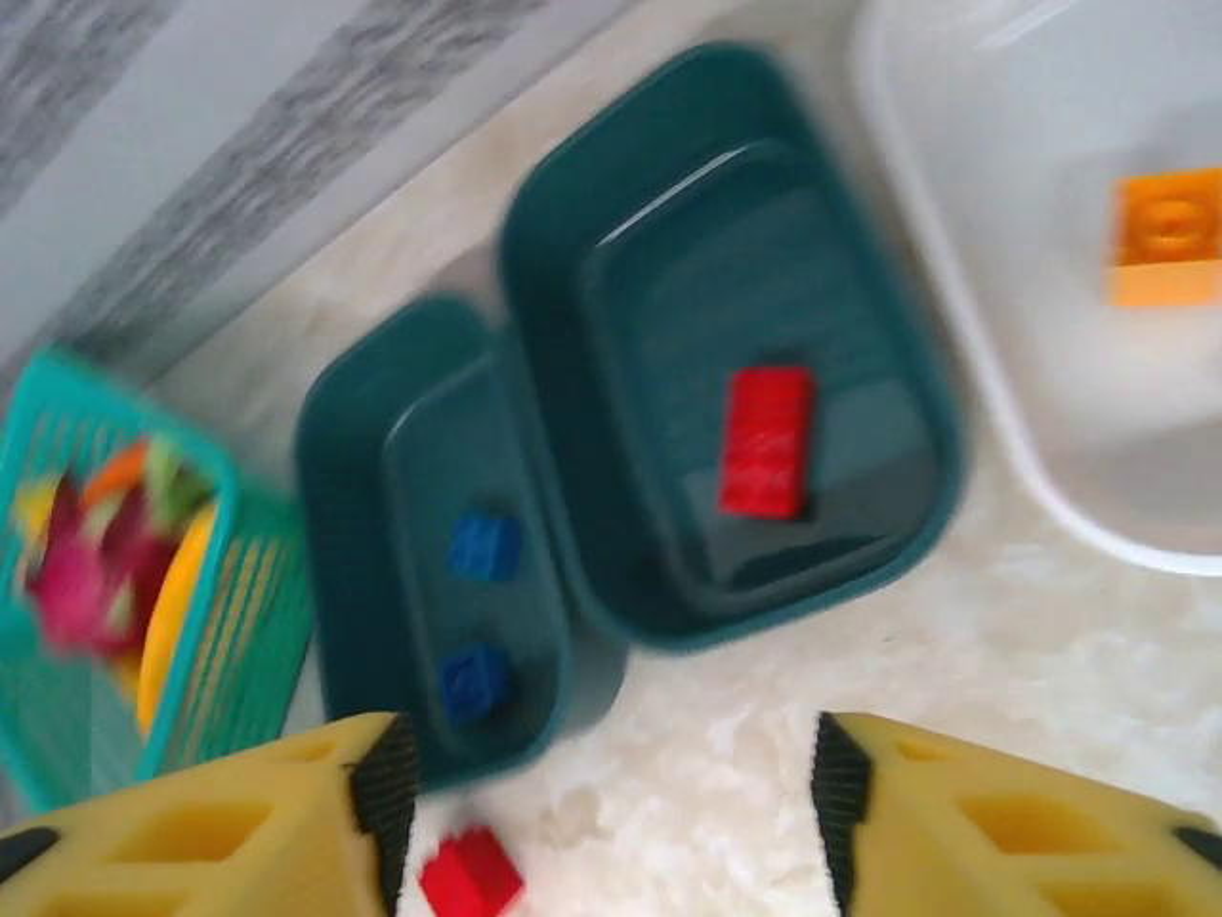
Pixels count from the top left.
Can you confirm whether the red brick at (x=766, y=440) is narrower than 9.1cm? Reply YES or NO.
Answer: YES
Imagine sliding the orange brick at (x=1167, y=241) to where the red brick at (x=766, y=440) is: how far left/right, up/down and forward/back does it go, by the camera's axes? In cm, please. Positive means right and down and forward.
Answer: (-11.1, 6.0, 8.5)
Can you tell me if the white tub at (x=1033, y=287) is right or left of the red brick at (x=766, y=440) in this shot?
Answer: right
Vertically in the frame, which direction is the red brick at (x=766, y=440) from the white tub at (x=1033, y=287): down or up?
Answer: down
